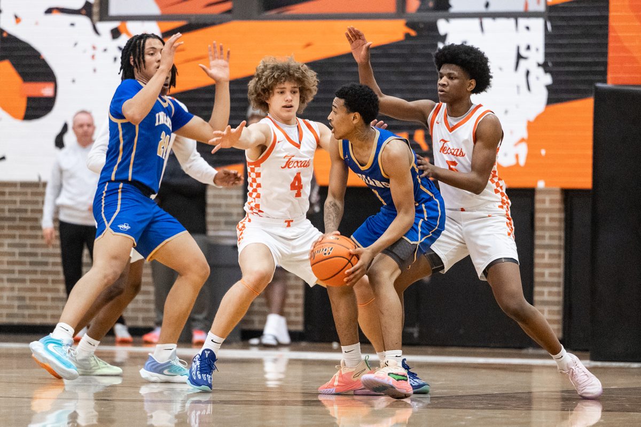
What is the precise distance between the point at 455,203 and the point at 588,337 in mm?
7992

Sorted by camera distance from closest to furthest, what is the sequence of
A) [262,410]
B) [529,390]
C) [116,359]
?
[262,410], [529,390], [116,359]

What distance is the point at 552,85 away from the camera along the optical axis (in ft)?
63.1

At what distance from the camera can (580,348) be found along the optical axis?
1912 centimetres

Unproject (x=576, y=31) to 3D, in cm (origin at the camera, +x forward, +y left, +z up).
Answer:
(1922, -280, 199)

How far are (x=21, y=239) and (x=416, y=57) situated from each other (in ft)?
17.5

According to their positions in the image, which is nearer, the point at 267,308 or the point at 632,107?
the point at 632,107

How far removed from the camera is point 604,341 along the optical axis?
50.0 ft

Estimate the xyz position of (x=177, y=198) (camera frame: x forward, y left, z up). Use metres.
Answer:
(18.92, 1.54, 0.16)

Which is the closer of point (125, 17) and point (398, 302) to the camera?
point (398, 302)

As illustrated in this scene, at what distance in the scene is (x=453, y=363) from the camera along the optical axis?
1569 cm

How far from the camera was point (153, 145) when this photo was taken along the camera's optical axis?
11211mm

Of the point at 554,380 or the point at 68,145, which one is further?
the point at 68,145

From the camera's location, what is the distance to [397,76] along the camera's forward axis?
19.9 metres

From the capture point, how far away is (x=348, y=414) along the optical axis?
878cm

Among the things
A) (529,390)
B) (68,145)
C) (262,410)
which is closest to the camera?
(262,410)

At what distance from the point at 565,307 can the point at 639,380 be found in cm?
642

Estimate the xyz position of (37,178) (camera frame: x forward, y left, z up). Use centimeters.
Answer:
(2103, 339, 43)

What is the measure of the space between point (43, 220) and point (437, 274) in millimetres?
4363

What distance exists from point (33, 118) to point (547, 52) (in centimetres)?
623

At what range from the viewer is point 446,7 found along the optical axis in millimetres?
19859

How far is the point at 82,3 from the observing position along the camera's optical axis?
20.9 m

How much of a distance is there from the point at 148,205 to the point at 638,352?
5671 mm
